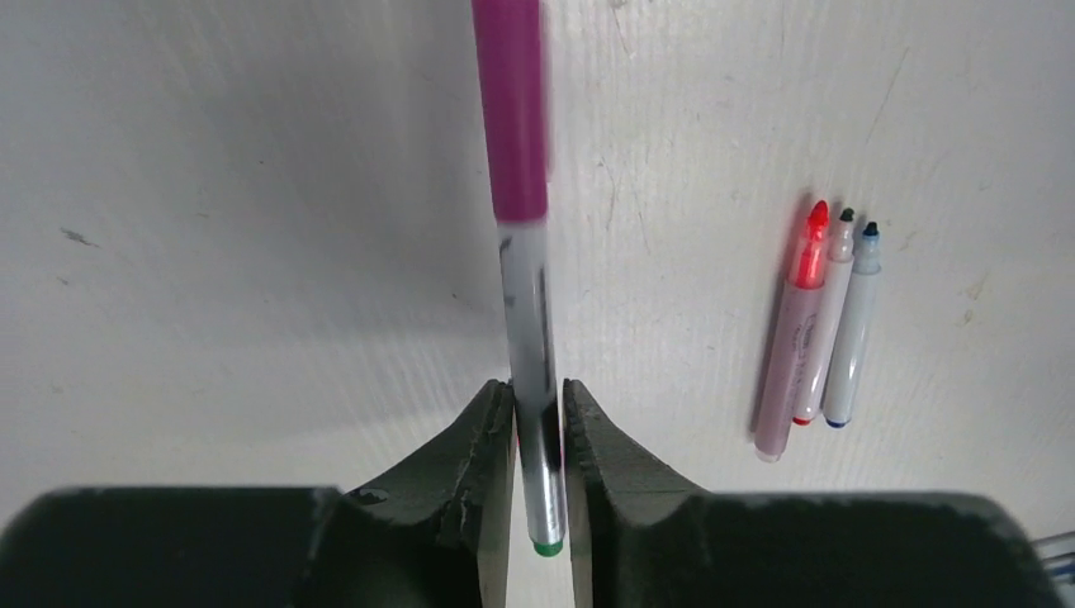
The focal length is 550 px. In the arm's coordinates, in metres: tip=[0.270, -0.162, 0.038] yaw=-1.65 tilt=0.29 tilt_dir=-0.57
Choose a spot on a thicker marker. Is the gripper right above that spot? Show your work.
Thicker marker: pixel (800, 300)
Where the gripper would land: (539, 376)
Error right in the image ≈ 0.083 m
Error up in the image ≈ 0.007 m
Image right, in the arm's axes = (cos(yaw), sin(yaw)) = (cos(-1.65), sin(-1.65)) = (-0.079, -0.997)
Image up, in the arm's axes = (-sin(yaw), cos(yaw)) = (0.997, -0.079)
Move = error right * image right + error up * image up = 0.083 * (-0.079, -0.997) + 0.007 * (0.997, -0.079) = (0.000, -0.083) m
New position = tip + move = (0.270, -0.162) + (0.000, -0.083) = (0.270, -0.245) m
Distance to move = sqrt(0.000^2 + (-0.083)^2) = 0.083 m
Lined up (within 0.02 m)? 0.083 >= 0.02, so no
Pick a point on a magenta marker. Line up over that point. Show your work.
Magenta marker: pixel (512, 63)
Where the gripper would land: (539, 376)
Error right in the image ≈ -0.005 m
Error up in the image ≈ 0.081 m
Image right, in the arm's axes = (cos(yaw), sin(yaw)) = (cos(-1.65), sin(-1.65)) = (-0.079, -0.997)
Image up, in the arm's axes = (-sin(yaw), cos(yaw)) = (0.997, -0.079)
Move = error right * image right + error up * image up = -0.005 * (-0.079, -0.997) + 0.081 * (0.997, -0.079) = (0.081, -0.001) m
New position = tip + move = (0.270, -0.162) + (0.081, -0.001) = (0.351, -0.163) m
Distance to move = sqrt(0.081^2 + (-0.001)^2) = 0.081 m
Lined up already (within 0.02 m)? 0.081 >= 0.02, so no
